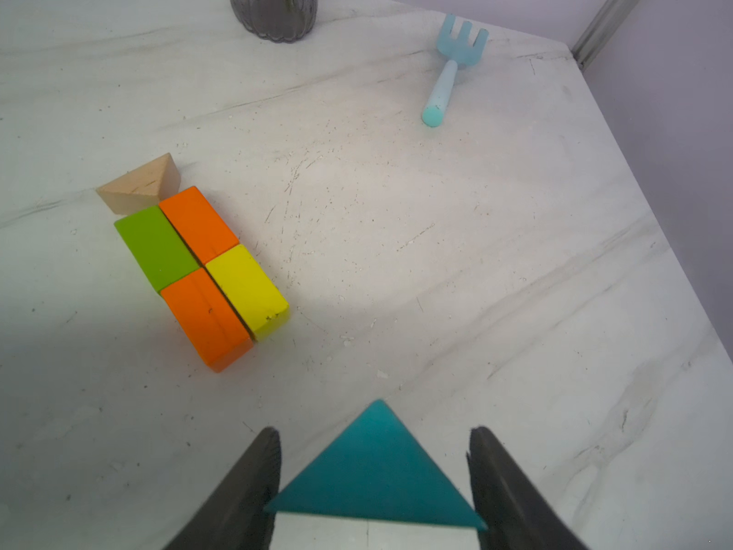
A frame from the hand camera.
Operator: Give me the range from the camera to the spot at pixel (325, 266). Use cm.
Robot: 27.6 centimeters.
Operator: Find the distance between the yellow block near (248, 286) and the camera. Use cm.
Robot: 22.5 centimeters.
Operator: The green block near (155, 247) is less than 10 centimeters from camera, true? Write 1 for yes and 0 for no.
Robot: 0
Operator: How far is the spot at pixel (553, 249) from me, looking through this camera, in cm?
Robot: 34.1 centimeters.
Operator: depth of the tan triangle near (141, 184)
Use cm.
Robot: 24.0 centimeters.
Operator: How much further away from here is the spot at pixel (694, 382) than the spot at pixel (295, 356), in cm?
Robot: 6.7 centimeters.
